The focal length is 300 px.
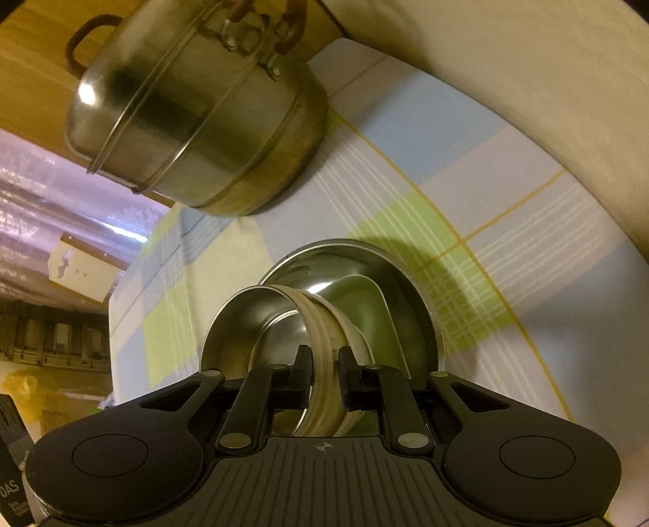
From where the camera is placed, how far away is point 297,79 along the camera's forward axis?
0.942 ft

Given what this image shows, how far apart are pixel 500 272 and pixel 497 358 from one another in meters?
0.066

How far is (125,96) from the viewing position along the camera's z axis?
0.197 metres

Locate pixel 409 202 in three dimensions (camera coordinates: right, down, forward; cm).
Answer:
(8.2, -7.4, 27.2)

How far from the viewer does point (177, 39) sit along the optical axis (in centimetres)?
18.2

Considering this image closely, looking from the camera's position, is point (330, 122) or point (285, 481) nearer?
point (285, 481)

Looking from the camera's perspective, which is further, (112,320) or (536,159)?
(112,320)

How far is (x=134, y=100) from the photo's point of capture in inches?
7.88

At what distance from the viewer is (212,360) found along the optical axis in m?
0.203

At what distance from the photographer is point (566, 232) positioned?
180mm

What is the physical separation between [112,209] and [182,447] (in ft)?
5.854

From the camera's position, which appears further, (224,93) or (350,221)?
(350,221)

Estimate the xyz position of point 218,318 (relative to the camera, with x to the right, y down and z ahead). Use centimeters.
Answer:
(-7.2, 2.6, 20.1)

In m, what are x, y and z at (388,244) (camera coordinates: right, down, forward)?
(0.061, -0.034, 0.275)

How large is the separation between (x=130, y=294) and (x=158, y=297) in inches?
6.71

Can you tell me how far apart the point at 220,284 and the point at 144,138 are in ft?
0.747

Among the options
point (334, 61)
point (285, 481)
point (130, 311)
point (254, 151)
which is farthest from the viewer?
point (130, 311)

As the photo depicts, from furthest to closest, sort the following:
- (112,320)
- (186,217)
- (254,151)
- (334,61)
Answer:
1. (112,320)
2. (186,217)
3. (334,61)
4. (254,151)

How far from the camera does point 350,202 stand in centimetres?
31.4

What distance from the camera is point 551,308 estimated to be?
178 mm

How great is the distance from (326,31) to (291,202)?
1.192ft

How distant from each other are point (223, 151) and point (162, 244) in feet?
1.225

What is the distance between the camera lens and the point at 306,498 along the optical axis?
4.2 centimetres
